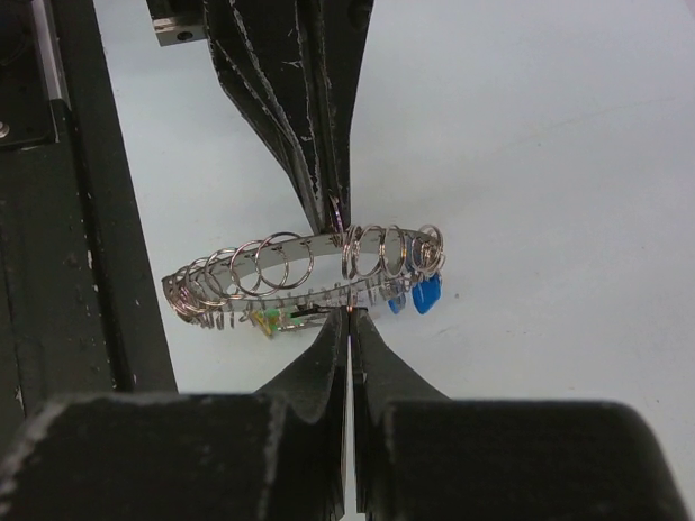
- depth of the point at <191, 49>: 42.5 centimetres
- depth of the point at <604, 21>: 53.2 centimetres
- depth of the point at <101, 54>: 41.3 centimetres
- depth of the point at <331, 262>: 38.9 centimetres
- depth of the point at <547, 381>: 39.6 centimetres
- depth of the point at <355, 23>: 13.5 centimetres
